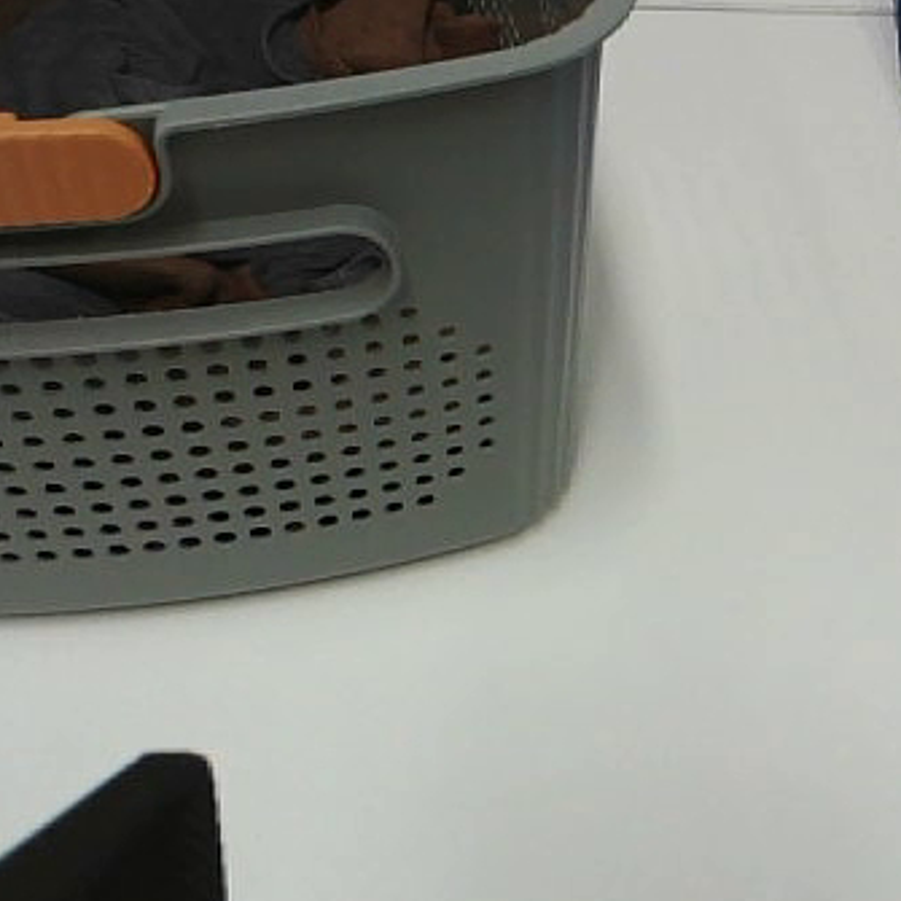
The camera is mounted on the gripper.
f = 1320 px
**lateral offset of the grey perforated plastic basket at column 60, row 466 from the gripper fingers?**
Left by 15.4 centimeters

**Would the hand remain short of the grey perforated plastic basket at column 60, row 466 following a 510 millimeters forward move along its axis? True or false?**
False

